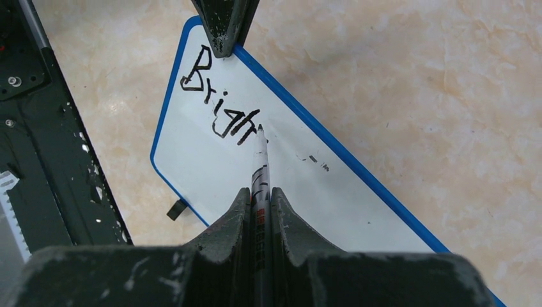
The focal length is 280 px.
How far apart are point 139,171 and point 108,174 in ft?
0.131

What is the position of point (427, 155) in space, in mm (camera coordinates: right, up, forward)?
(200, 0, 352)

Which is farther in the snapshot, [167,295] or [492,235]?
[492,235]

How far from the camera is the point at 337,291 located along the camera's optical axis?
31mm

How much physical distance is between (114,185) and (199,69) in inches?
9.26

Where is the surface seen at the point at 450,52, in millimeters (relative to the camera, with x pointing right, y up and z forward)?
(234, 134, 358)

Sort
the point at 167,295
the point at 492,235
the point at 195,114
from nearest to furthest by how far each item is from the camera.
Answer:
the point at 167,295 → the point at 195,114 → the point at 492,235

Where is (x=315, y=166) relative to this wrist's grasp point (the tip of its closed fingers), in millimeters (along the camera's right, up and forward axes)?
(34, 13, 41)

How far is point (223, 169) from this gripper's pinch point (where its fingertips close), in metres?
0.109

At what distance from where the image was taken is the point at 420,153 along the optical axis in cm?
35.2

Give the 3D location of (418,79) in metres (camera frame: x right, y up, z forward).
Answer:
(0.192, 0.098, 0.356)

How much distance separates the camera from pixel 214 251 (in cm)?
6.8

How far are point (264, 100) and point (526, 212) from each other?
0.383 metres

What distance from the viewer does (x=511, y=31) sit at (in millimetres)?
358

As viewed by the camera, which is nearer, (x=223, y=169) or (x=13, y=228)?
(x=223, y=169)

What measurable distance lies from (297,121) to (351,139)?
0.640 ft

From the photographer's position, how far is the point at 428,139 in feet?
1.157

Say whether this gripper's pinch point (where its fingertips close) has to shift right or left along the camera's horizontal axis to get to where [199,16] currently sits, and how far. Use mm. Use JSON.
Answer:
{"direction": "left", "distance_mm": 43}

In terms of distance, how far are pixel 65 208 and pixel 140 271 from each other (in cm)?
40.9

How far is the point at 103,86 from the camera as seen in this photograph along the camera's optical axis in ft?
1.182

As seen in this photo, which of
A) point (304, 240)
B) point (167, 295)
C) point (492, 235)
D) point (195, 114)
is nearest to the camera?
point (167, 295)

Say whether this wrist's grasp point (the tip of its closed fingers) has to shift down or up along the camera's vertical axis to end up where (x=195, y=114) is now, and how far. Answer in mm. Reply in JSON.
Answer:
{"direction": "up", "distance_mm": 55}

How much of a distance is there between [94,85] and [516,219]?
0.571 meters

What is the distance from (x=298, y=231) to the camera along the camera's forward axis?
0.086 metres

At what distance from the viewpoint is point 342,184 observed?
0.601ft

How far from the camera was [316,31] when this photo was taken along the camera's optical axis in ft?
1.183
